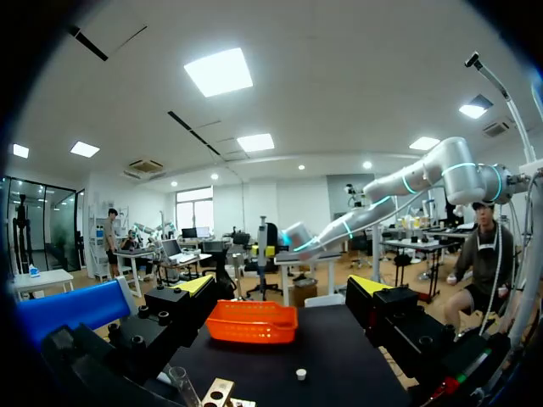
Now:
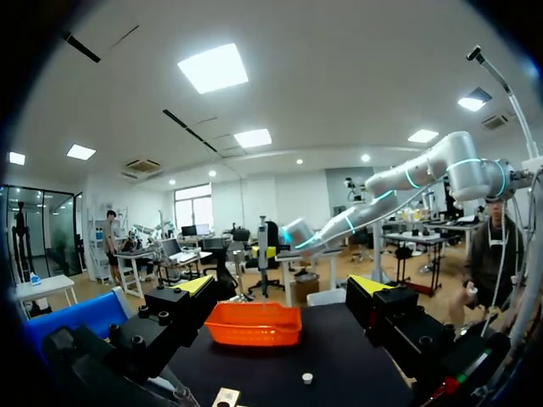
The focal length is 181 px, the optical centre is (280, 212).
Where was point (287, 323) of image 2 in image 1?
[283, 322]
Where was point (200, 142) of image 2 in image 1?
[204, 145]
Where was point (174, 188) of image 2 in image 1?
[176, 190]
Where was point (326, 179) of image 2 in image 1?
[327, 185]
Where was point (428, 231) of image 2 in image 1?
[427, 238]
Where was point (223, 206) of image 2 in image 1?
[224, 209]
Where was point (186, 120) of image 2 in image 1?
[190, 123]
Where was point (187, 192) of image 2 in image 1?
[189, 194]
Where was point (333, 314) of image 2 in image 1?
[331, 314]
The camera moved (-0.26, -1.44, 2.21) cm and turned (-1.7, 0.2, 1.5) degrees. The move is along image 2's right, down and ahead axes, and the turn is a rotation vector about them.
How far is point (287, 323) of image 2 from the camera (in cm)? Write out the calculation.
In image 1: (283, 322)
Lens distortion: too large to triangulate
Depth by eye ≈ 54.7 cm
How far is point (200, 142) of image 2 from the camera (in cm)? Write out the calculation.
In image 1: (204, 145)
Lens distortion: too large to triangulate
Depth by eye ≈ 290.0 cm
